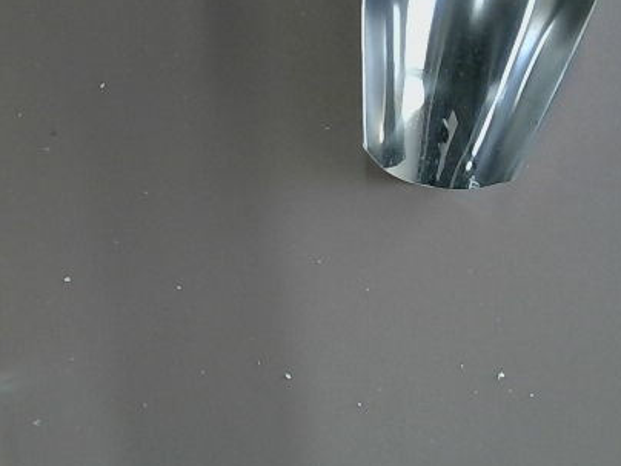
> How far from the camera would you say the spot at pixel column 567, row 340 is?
335 mm.
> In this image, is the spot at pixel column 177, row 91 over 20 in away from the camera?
Nope.
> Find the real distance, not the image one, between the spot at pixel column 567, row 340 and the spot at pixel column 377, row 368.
91 mm.
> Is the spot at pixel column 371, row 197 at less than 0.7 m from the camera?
Yep.
